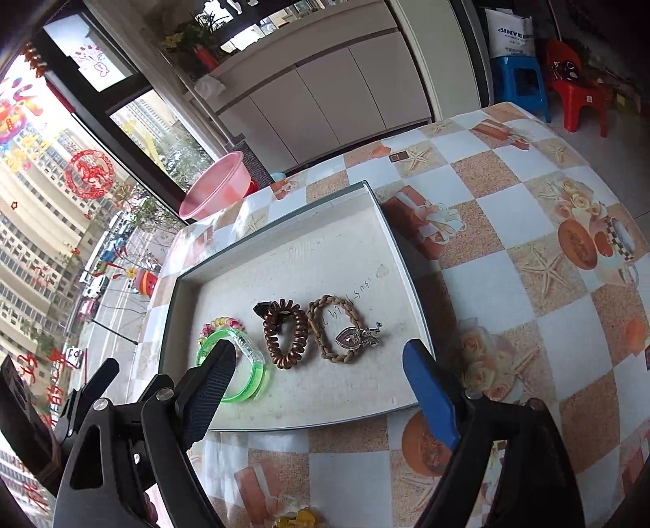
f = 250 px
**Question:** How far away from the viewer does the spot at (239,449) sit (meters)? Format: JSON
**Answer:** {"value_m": 0.186}

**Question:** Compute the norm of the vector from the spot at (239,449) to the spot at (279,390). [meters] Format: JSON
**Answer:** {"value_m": 0.077}

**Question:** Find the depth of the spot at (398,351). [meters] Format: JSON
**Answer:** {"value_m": 0.173}

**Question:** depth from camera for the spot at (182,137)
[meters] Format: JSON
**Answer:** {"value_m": 1.168}

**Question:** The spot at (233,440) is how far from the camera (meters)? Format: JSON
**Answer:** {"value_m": 0.194}

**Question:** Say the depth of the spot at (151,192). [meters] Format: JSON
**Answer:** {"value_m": 0.956}

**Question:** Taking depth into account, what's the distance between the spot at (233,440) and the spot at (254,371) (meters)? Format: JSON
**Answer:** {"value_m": 0.080}

